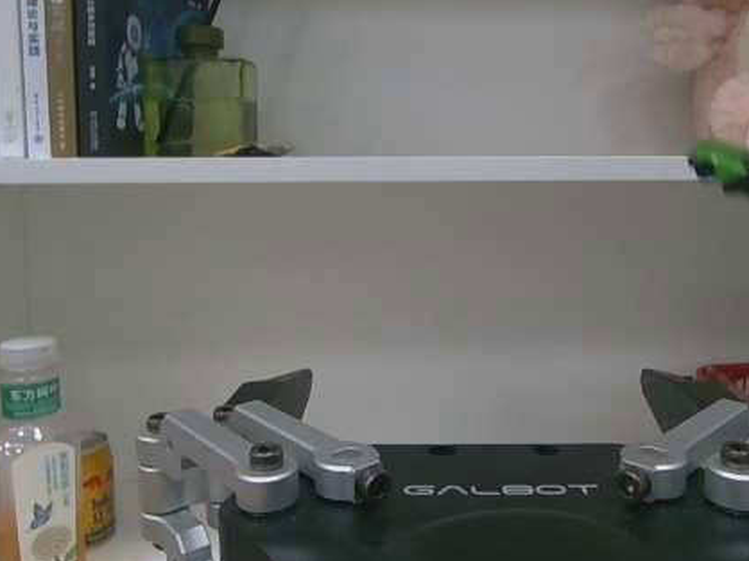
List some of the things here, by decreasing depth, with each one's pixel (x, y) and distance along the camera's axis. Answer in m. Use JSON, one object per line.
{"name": "yellow can", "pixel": [97, 497], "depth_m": 0.629}
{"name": "green glass bottle", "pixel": [199, 101], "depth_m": 0.617}

